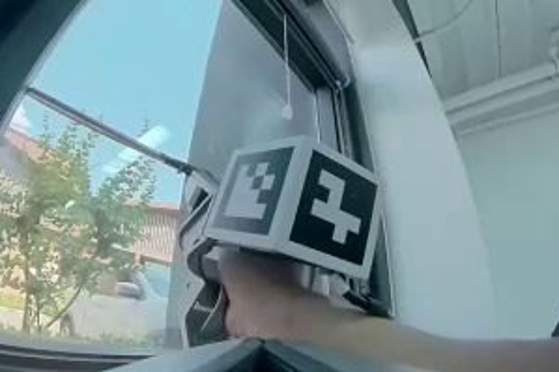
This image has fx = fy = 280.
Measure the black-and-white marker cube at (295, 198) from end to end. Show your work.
Physical size ~ 9.8 cm
Endpoints: (223, 179), (378, 221)
Size in pixels = sqrt((378 - 223)**2 + (221 - 179)**2) = 161 px
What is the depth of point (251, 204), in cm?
15.4
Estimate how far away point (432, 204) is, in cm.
61.1
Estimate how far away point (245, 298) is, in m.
0.177
